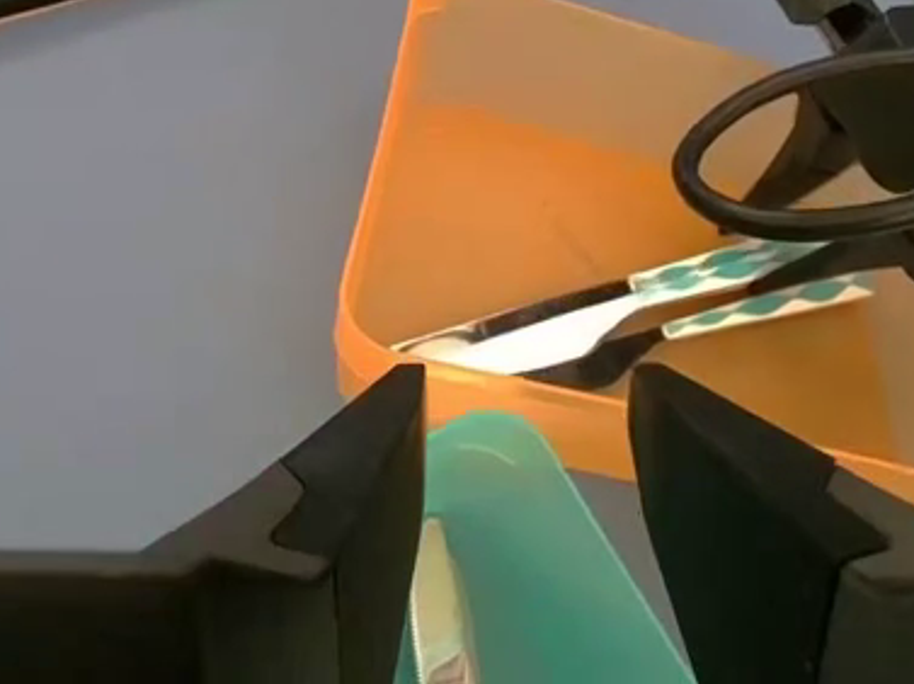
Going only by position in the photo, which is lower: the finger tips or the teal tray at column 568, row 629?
the teal tray at column 568, row 629
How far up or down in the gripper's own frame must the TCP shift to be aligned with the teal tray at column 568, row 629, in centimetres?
12.0 down
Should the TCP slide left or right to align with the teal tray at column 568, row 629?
right
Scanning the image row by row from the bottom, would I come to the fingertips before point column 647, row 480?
no
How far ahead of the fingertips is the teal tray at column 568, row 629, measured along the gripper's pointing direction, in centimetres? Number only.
7.7
